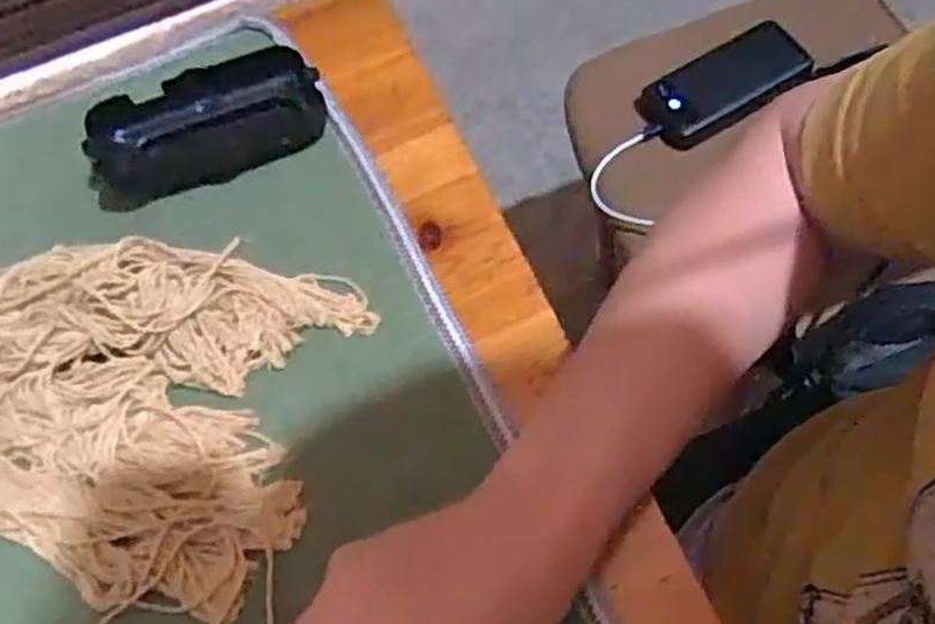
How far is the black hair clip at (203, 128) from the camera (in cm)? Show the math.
Edge pixels: (87, 158), (319, 89)
Physical size ~ 12.3 cm
Size in pixels = sqrt((319 - 87)**2 + (158 - 89)**2) = 242 px
Focal length ~ 840 px
Distance from the camera = focal length * physical size / size in pixels = 840 * 12.3 / 242 = 42.7 cm
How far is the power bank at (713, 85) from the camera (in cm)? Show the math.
Edge pixels: (648, 131), (800, 44)
Physical size ~ 16.7 cm
Size in pixels = sqrt((800 - 648)**2 + (131 - 44)**2) = 175 px
Distance from the camera = focal length * physical size / size in pixels = 840 * 16.7 / 175 = 80.2 cm
